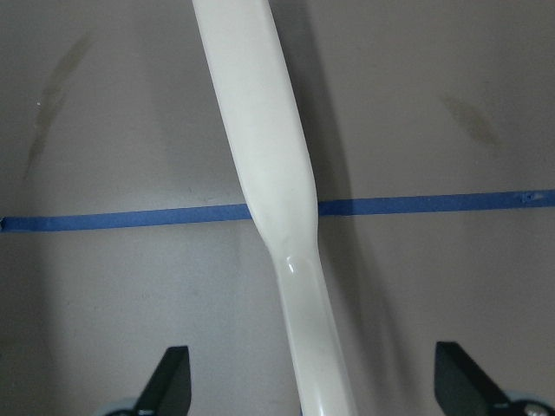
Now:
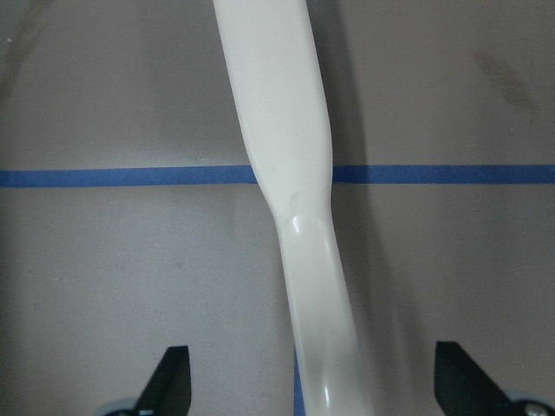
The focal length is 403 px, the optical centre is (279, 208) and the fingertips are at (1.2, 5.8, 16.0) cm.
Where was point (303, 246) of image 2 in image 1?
[295, 282]
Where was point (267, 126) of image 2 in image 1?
[261, 181]
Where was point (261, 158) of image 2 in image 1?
[257, 208]
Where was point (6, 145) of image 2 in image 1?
[41, 194]
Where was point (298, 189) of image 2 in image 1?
[290, 233]
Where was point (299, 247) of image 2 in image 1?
[292, 283]
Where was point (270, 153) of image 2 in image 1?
[265, 204]
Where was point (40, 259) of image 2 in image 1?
[76, 292]
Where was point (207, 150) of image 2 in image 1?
[214, 192]
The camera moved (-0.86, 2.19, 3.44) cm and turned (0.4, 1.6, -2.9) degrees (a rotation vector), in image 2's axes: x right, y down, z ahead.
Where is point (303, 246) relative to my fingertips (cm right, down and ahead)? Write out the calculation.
In image 1: (295, 282)
Lens distortion: small
Without the rotation = (295, 282) rotated by (-0.4, -1.6, 2.9) degrees = (280, 285)
Shift in y = 285 - 246 = 39 px
Pixels from centre = 285 - 208 = 77 px
Depth = (focal length × move down - pixels from centre × move ahead) / shift = (403 × 2.19 - 77 × 3.44) / 39 = (882.57 - 264.88) / 39 = 617.69 / 39 = 15.8 cm
Right of the camera = (x - centre x) × depth / focal length = (303 - 279) × 15.8 / 403 = 0.9 cm
Down from the camera = (y - centre y) × depth / focal length = (246 - 208) × 15.8 / 403 = 1.5 cm
Offset = (right, down, depth) - fingertips = (0.9, 1.5, 15.8) - (1.2, 5.8, 16.0) = (-0.3, -4.3, -0.2) cm
Is that point where the fingertips would close? no
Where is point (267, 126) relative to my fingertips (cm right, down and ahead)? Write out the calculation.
In image 1: (261, 181)
Lens distortion: small
Without the rotation = (261, 181) rotated by (-0.4, -1.6, 2.9) degrees = (251, 183)
Shift in y = 183 - 126 = 57 px
Pixels from centre = 183 - 208 = -25 px
Depth = (focal length × move down - pixels from centre × move ahead) / shift = (403 × 2.19 - (-25) × 3.44) / 57 = (882.57 - (-86)) / 57 = 968.57 / 57 = 17.0 cm
Right of the camera = (x - centre x) × depth / focal length = (267 - 279) × 17.0 / 403 = -0.5 cm
Down from the camera = (y - centre y) × depth / focal length = (126 - 208) × 17.0 / 403 = -3.5 cm
Offset = (right, down, depth) - fingertips = (-0.5, -3.5, 17.0) - (1.2, 5.8, 16.0) = (-1.7, -9.3, 1.0) cm
Is that point where the fingertips would close? no
